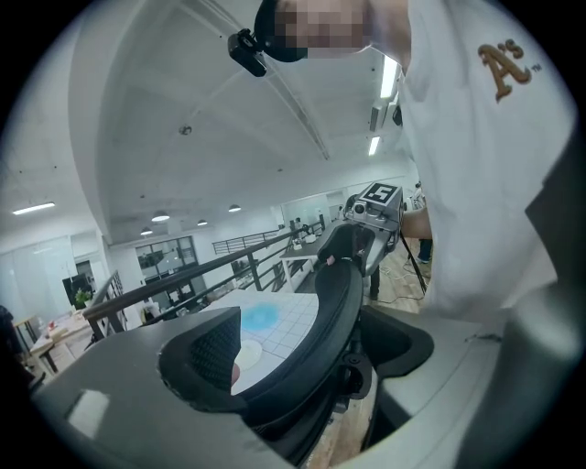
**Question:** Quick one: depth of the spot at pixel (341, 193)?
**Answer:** I'd say 476 cm.

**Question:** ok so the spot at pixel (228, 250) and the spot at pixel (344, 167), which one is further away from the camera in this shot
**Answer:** The farther one is the spot at pixel (228, 250).

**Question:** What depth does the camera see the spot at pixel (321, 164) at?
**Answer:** It's about 468 cm away.

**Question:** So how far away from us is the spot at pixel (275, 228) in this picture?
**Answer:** Somewhere near 526 cm.

